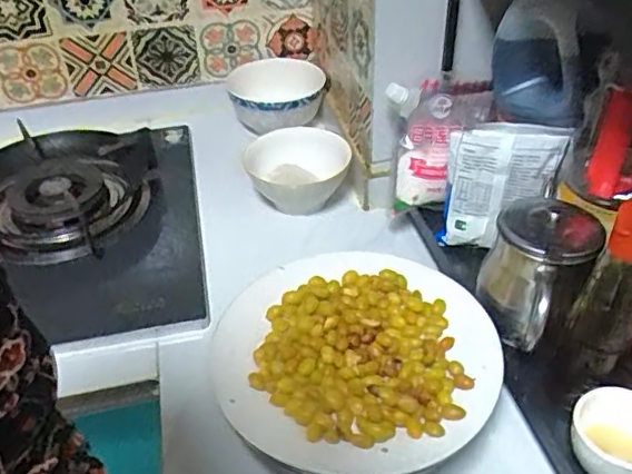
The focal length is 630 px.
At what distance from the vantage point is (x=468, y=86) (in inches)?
28.85

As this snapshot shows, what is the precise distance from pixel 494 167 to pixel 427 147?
0.114 metres

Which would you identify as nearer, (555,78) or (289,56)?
(555,78)

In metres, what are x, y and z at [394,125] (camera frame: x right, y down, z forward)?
(0.093, -0.132, 0.741)

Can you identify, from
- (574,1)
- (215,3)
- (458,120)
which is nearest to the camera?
(574,1)

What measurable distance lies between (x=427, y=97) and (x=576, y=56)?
7.48 inches

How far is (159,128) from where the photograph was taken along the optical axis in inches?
39.92

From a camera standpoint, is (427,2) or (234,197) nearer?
(427,2)

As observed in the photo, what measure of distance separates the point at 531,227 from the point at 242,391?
29.1 centimetres

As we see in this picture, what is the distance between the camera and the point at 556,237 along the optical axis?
1.766 feet

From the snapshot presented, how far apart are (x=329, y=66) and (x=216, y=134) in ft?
0.682

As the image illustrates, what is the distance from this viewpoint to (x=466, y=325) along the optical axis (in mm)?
556

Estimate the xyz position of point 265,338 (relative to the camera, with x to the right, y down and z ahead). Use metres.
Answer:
(-0.045, 0.091, 0.560)

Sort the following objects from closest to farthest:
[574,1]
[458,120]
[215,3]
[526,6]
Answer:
[574,1] → [526,6] → [458,120] → [215,3]

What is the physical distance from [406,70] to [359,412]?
51.3cm

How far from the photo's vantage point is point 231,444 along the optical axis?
1.870 feet

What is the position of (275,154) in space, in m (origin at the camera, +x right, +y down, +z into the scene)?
(-0.058, -0.119, 0.899)

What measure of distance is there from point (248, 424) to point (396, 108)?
403 millimetres

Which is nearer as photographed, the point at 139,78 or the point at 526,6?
the point at 526,6

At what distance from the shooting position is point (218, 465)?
56.1cm

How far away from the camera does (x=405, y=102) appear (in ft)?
2.305

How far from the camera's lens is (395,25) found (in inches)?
32.95

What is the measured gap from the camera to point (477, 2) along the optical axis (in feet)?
2.240
